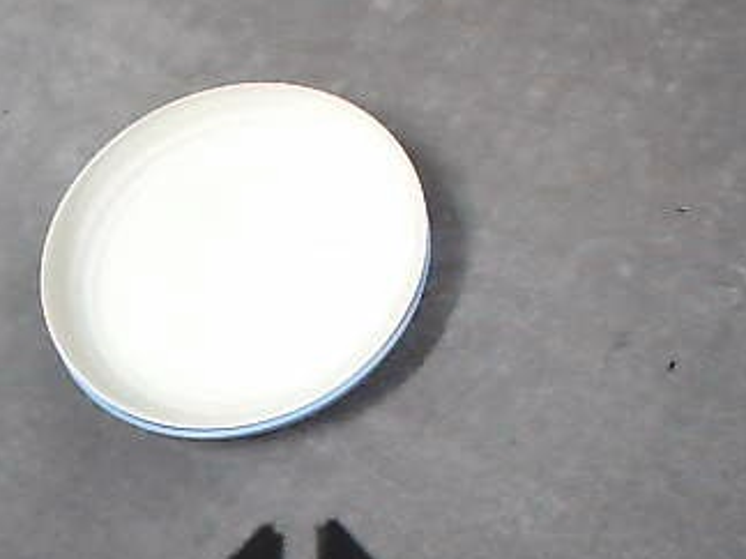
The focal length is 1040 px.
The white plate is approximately 0.200 metres in width.
